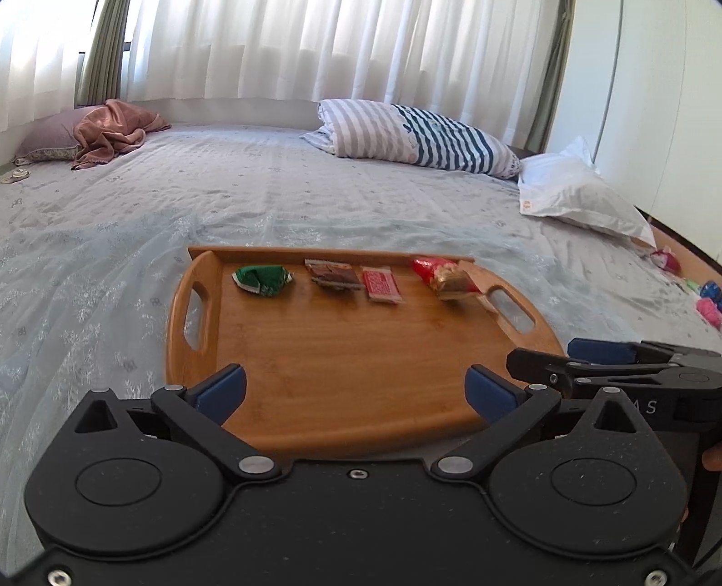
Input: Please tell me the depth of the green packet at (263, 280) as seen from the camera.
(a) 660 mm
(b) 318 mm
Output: (b) 318 mm
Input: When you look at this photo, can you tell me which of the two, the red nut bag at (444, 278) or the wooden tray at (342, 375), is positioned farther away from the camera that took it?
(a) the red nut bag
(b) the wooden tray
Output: (a) the red nut bag
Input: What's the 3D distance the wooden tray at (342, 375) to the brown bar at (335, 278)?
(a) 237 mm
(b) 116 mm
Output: (b) 116 mm
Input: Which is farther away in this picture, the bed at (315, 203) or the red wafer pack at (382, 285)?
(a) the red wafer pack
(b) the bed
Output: (b) the bed
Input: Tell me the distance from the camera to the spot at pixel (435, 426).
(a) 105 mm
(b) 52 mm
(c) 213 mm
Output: (c) 213 mm
